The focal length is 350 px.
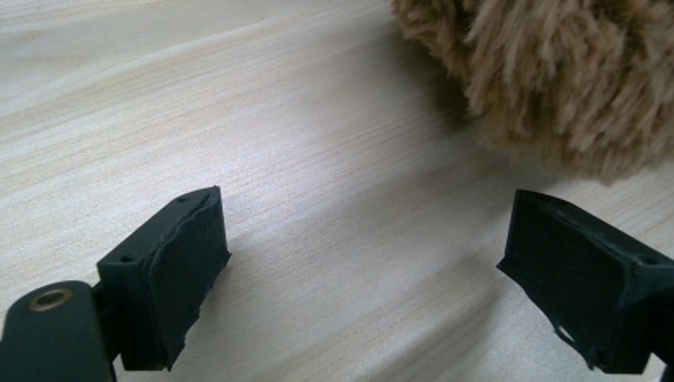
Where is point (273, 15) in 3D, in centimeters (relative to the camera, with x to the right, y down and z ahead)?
(-2.8, -7.7, 15.2)

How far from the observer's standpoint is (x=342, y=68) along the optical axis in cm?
14.1

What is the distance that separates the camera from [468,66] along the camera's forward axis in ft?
0.291

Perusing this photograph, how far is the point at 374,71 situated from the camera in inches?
5.59

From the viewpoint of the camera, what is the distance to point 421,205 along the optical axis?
0.116 meters

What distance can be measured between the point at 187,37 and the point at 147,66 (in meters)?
0.021

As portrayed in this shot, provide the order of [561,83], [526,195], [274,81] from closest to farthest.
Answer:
[561,83]
[526,195]
[274,81]

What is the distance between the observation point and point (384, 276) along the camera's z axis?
0.104 meters

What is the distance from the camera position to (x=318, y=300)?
10.0cm

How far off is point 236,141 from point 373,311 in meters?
0.072

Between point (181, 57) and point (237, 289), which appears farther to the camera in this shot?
point (181, 57)

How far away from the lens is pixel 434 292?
104 mm

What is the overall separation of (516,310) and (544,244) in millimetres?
34

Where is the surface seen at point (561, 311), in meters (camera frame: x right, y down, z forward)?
(0.048, 0.026, 0.074)

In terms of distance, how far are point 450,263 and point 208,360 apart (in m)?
0.074

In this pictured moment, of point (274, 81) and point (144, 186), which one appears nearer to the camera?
point (144, 186)

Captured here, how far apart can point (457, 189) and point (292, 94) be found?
0.070m

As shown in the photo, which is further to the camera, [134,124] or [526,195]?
[134,124]

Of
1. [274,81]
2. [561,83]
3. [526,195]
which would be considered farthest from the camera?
[274,81]

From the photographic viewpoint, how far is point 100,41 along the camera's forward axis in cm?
13.9

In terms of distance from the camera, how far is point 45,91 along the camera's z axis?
125mm

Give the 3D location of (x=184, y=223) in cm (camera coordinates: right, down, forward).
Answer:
(-3.1, 0.7, 7.1)

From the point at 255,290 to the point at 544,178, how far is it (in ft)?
0.348
